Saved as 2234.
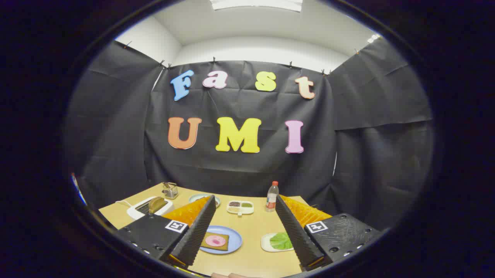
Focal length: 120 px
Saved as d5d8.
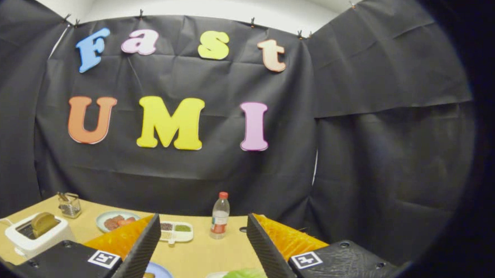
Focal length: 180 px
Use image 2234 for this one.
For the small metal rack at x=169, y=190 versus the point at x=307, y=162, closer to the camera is the small metal rack at x=169, y=190.
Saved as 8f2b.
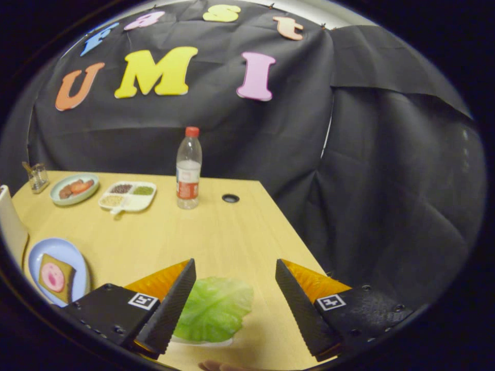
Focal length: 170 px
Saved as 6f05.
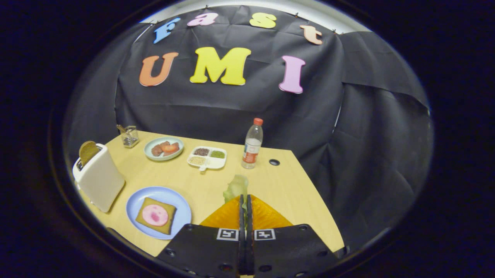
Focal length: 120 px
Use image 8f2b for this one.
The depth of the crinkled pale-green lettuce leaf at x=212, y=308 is 16.4 cm.
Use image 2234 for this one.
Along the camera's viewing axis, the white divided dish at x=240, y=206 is 64.7 cm out.
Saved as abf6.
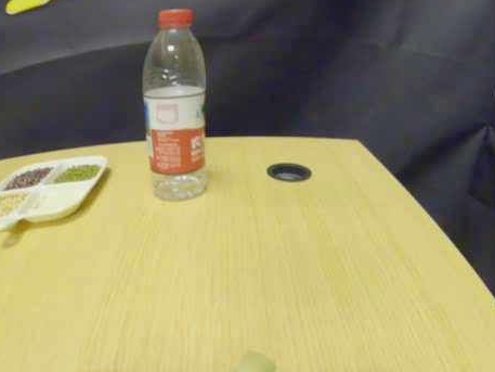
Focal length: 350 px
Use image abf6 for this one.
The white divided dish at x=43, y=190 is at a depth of 39.6 cm.
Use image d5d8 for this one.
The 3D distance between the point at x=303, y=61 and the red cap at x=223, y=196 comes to 112.5 cm.
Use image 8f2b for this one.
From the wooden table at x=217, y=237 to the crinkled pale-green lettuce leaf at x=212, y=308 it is 19.1 cm.
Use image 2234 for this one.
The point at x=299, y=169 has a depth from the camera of 99.9 cm.
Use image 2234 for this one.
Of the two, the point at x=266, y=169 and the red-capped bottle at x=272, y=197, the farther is the point at x=266, y=169.
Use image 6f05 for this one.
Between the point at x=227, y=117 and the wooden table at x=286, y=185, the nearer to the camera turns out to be the wooden table at x=286, y=185.
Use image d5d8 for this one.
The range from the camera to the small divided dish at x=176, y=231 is 57.1 cm.
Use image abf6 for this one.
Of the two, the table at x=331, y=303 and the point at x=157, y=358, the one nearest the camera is the point at x=157, y=358.
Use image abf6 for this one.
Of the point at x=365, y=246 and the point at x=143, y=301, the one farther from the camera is the point at x=365, y=246.
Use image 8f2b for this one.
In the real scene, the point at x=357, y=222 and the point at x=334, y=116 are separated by 59.4 cm, point to point.
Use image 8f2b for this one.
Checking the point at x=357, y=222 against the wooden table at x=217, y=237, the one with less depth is the wooden table at x=217, y=237.
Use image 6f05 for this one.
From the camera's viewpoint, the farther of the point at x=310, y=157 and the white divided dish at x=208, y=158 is the point at x=310, y=157.
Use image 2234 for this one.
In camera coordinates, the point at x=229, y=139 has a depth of 97.8 cm.
